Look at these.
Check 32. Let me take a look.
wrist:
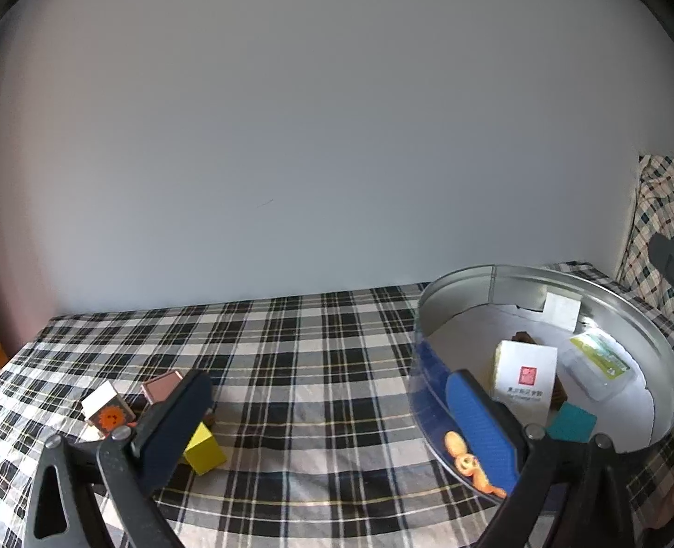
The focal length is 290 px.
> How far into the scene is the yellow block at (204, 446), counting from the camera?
14 centimeters.
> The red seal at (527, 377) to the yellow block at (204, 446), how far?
21 centimeters.
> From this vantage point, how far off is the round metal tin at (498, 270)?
29 centimeters.
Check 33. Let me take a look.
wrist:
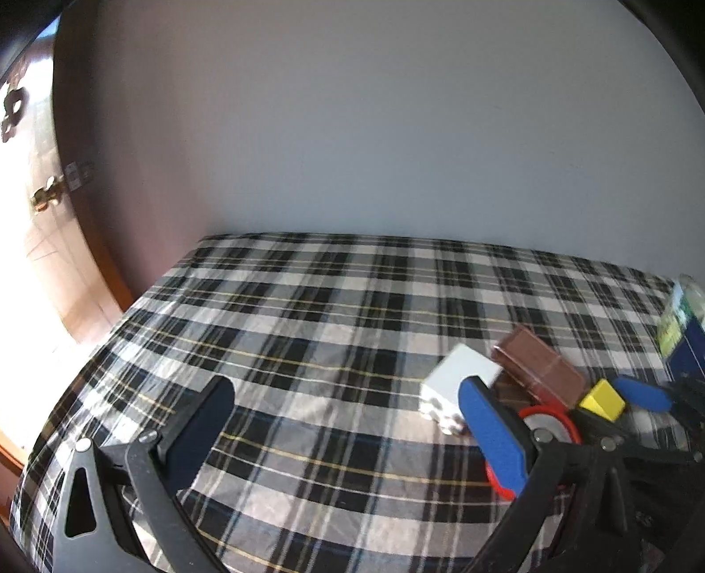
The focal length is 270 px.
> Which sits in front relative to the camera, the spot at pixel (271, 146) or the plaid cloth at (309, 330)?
The plaid cloth at (309, 330).
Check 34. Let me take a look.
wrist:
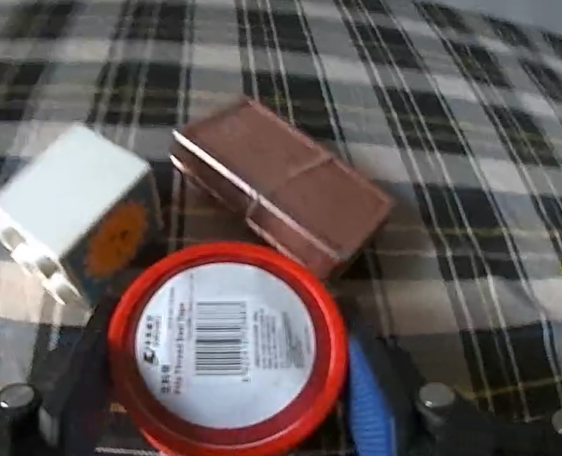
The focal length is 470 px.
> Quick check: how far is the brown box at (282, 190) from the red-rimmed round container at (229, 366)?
7 centimeters.
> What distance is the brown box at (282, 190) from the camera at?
15 centimeters.
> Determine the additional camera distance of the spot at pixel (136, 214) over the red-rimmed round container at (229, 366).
3 centimeters.
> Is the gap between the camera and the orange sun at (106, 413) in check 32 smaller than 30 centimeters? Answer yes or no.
Yes.
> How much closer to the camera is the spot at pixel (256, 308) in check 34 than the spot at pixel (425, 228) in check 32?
28 centimeters.
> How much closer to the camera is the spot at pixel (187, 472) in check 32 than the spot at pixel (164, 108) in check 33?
15 centimeters.
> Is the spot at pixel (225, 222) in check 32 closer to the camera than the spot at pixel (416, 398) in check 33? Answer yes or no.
No.
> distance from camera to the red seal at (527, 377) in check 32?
13 centimeters.
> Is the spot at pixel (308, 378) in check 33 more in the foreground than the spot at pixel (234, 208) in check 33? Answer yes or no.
Yes.
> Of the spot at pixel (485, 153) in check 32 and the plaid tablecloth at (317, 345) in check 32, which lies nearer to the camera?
The plaid tablecloth at (317, 345) in check 32.
